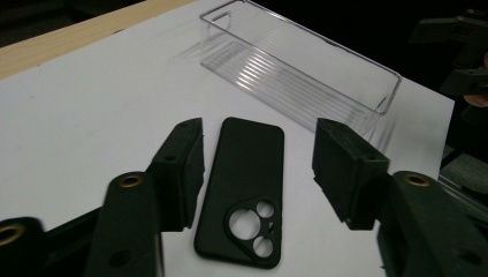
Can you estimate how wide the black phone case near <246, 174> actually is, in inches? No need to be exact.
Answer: 3 inches
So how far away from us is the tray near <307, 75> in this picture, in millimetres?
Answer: 284 millimetres
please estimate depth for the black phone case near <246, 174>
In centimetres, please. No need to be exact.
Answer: 27 centimetres
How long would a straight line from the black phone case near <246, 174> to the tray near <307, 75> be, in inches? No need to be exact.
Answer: 5 inches
